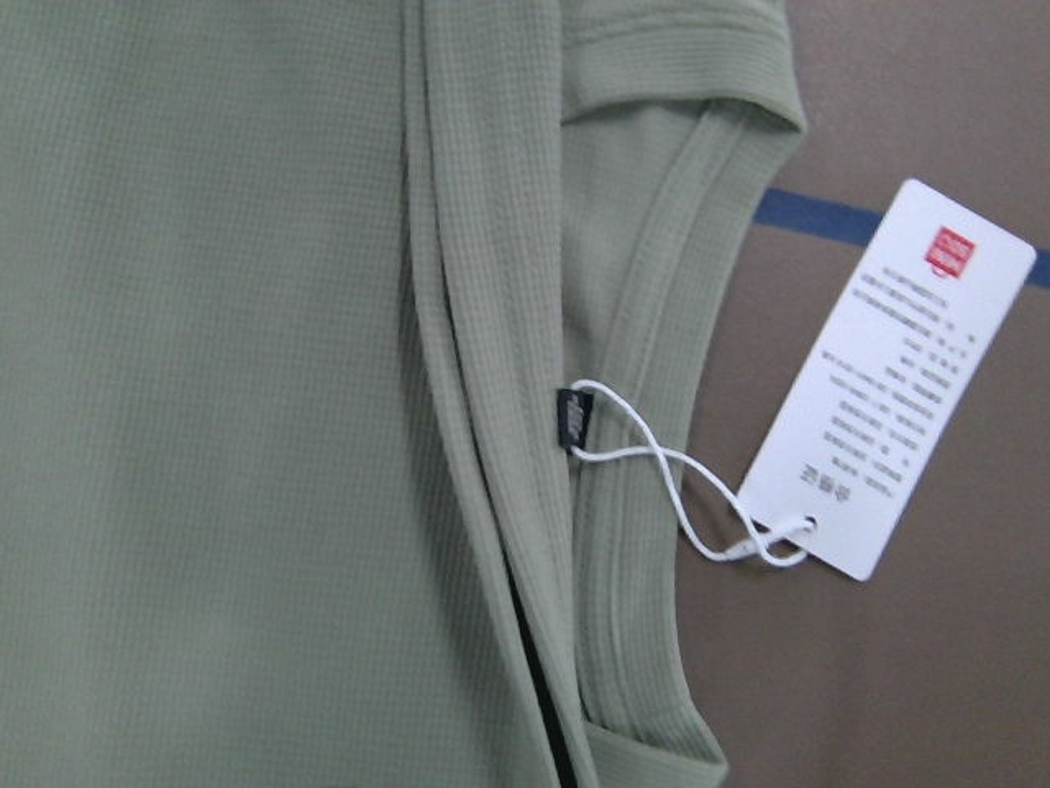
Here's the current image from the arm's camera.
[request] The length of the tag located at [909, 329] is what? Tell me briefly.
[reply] Roughly 10.0 cm at its longest.
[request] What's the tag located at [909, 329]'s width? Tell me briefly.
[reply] Looks like 4.0 cm.
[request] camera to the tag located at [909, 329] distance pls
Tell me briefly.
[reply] 20.0 cm.
